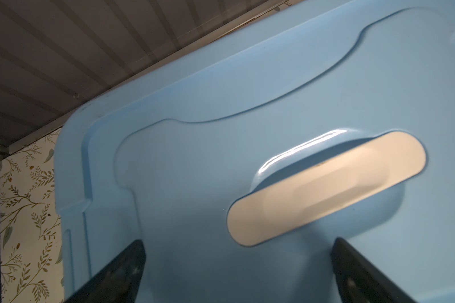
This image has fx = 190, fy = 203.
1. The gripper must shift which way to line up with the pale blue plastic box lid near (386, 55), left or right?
right
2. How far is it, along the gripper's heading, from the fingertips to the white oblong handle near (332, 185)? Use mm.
22
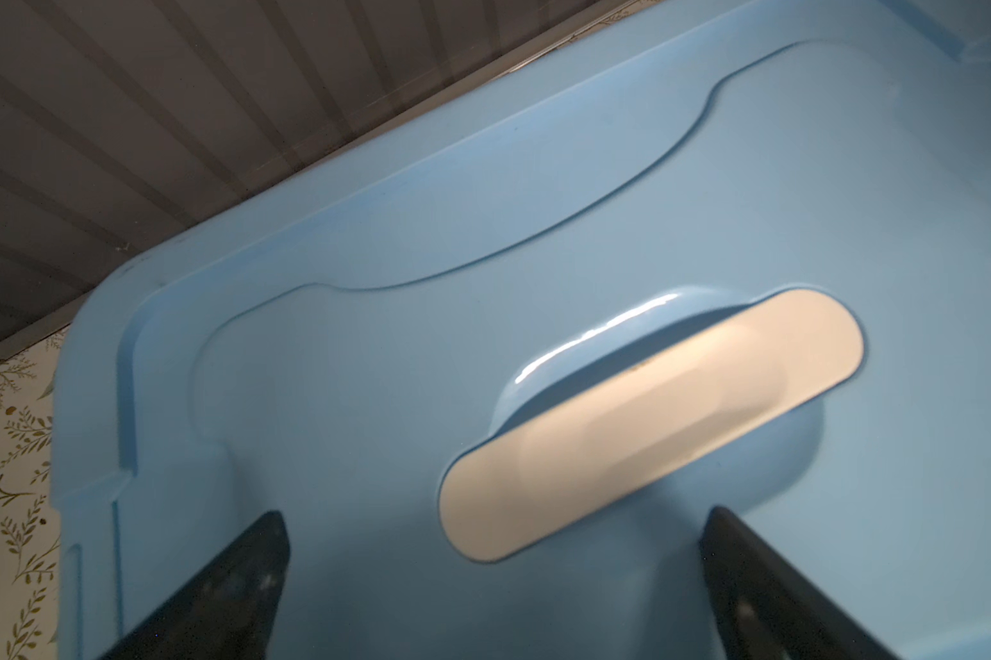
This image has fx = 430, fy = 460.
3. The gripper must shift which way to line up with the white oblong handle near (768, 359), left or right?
right
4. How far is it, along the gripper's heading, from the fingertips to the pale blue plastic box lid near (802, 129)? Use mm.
78
